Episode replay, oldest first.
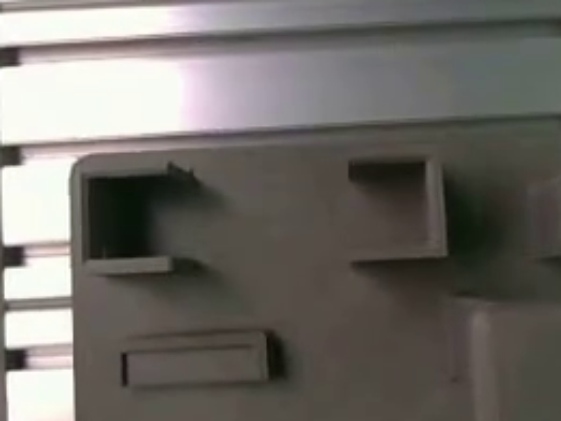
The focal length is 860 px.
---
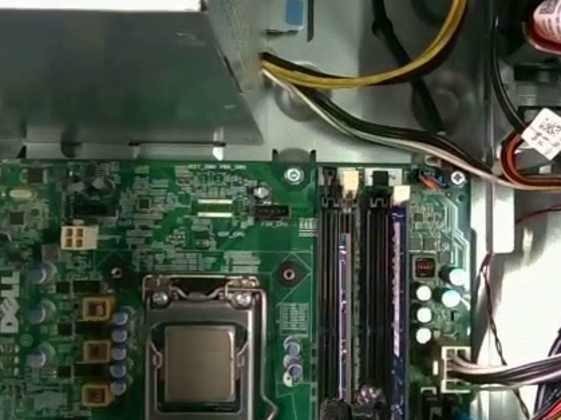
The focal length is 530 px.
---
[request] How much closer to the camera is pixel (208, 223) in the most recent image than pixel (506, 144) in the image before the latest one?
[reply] 87 mm
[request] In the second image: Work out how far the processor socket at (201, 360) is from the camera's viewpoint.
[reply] around 227 mm
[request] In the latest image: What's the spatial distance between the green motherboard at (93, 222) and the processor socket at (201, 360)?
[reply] around 76 mm
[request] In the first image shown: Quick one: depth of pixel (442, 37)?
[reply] around 334 mm
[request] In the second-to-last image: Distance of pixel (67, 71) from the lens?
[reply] around 348 mm
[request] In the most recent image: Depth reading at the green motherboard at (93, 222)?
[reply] around 238 mm
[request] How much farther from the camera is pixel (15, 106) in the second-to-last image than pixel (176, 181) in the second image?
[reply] 112 mm
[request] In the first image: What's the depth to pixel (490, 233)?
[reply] around 321 mm
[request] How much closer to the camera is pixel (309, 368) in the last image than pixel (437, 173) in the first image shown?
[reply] 55 mm
